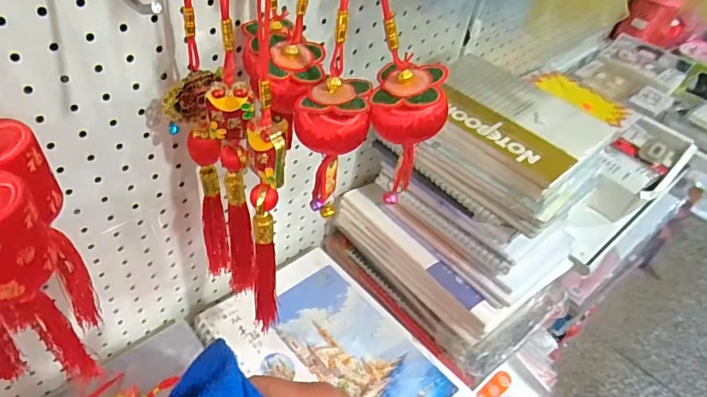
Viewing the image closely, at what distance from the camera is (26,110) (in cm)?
31.7

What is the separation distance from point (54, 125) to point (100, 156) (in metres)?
0.051

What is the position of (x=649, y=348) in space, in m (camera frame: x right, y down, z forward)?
(0.878, 0.452, 1.609)

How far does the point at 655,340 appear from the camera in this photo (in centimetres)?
164.2

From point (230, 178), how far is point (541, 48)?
72.3 cm

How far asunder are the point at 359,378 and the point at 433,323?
12.6cm

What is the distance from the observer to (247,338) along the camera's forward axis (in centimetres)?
59.6

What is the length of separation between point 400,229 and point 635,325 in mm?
1343

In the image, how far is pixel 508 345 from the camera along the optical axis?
2.162 feet

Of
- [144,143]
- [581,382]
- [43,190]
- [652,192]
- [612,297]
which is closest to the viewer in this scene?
[43,190]

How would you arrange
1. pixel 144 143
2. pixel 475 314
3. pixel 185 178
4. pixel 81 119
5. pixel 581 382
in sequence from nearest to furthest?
1. pixel 81 119
2. pixel 144 143
3. pixel 185 178
4. pixel 475 314
5. pixel 581 382

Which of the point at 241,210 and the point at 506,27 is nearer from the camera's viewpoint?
the point at 241,210

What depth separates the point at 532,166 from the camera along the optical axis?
1.736 ft

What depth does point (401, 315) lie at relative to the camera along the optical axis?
69.5cm

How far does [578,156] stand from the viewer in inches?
21.37

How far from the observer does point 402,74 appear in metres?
0.340

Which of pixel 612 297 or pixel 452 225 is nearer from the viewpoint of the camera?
pixel 452 225

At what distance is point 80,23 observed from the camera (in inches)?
12.18

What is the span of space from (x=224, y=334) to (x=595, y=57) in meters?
0.916

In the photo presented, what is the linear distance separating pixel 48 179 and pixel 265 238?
0.170 metres

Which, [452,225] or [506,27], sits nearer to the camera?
[452,225]

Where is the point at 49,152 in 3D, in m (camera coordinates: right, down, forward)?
(-0.232, -0.035, 0.347)

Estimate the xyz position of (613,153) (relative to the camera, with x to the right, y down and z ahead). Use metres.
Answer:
(0.395, -0.070, 0.811)
